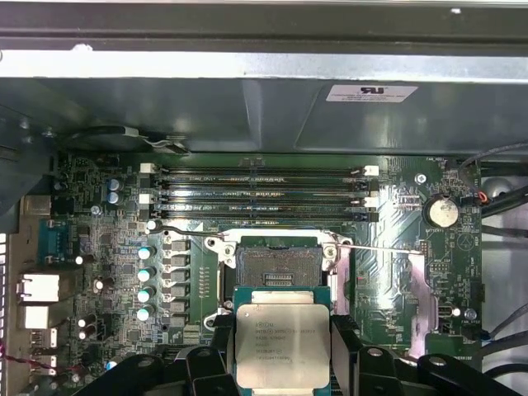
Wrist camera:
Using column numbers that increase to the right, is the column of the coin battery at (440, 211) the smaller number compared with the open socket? no
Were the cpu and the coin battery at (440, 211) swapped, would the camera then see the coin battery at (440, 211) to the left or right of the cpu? left
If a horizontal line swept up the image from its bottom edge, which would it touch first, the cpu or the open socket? the cpu
